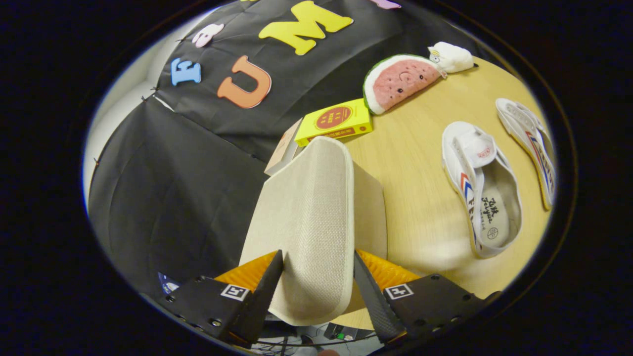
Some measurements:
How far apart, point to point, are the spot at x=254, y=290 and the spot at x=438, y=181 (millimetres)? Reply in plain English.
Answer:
roughly 306 millimeters
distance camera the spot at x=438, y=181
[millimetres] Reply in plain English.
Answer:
Maybe 228 millimeters.
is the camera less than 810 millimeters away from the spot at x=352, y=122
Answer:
yes
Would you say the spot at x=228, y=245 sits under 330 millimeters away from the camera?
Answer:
no
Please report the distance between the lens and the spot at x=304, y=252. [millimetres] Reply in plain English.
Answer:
I'd estimate 119 millimeters.
